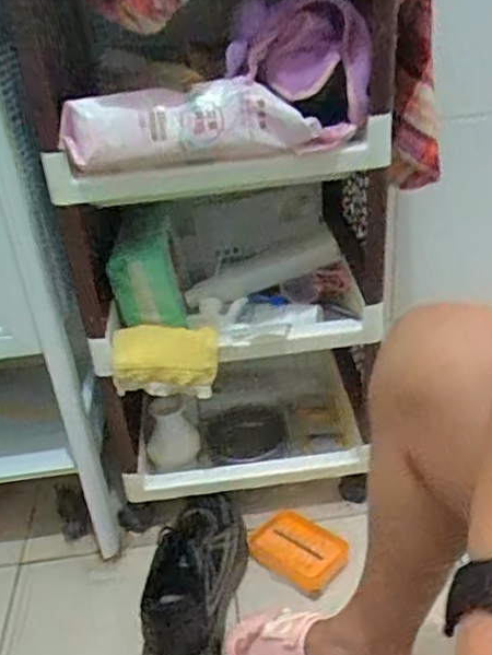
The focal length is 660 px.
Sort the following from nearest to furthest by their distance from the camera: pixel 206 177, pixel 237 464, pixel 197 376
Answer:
pixel 206 177 < pixel 197 376 < pixel 237 464

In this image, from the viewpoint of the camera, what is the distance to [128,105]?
1.931ft

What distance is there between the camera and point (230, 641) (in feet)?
2.456

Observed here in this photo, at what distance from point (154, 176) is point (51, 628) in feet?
1.905

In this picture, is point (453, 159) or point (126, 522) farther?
point (126, 522)

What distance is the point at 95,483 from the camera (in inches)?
35.72

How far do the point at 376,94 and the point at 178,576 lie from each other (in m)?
0.552

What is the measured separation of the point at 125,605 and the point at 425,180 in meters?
0.648

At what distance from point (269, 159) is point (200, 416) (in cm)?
45.3

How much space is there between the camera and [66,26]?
46.8 cm

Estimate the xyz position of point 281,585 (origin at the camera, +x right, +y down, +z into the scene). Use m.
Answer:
(0.045, 0.324, 0.812)

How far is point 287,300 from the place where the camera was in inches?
32.92

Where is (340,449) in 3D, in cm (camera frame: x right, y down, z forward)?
(13.2, 17.1, 91.3)

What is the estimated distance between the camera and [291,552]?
0.837 metres

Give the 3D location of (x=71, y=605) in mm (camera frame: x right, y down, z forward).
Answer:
(-228, 363, 848)

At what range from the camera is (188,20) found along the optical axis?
21.67 inches

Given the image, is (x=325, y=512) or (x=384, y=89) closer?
(x=384, y=89)

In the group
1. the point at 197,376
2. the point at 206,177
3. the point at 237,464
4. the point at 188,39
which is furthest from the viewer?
the point at 237,464

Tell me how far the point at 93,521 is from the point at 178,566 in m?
0.216

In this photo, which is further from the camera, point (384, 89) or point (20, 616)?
point (20, 616)

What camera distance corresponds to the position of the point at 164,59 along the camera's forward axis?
58.1 centimetres

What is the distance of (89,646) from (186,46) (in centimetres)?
69.3

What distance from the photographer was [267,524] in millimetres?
896
